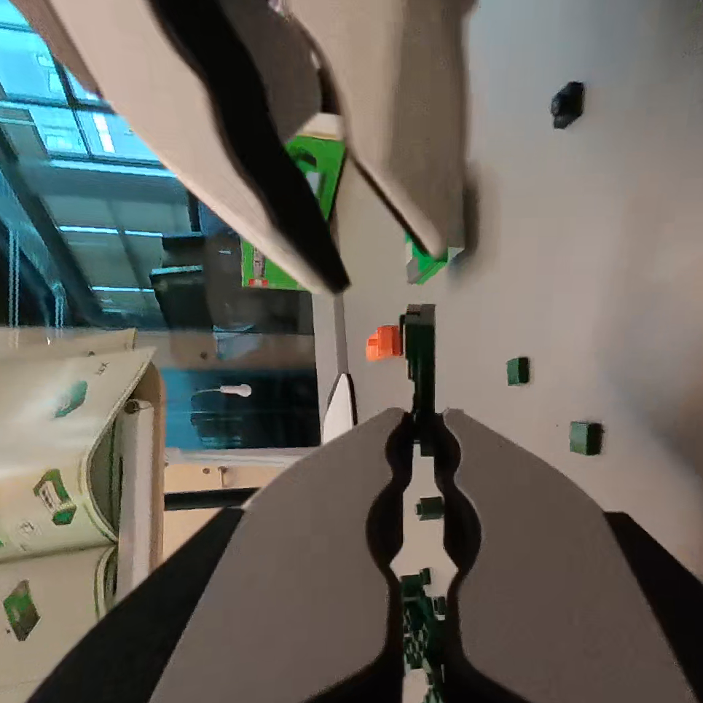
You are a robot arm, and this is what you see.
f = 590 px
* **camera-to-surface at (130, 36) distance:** 12.0 cm.
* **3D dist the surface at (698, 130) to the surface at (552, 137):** 5.9 cm.
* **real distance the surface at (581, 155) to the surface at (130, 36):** 10.1 cm.
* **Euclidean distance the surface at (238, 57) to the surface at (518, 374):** 10.5 cm.
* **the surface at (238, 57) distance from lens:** 12.5 cm.
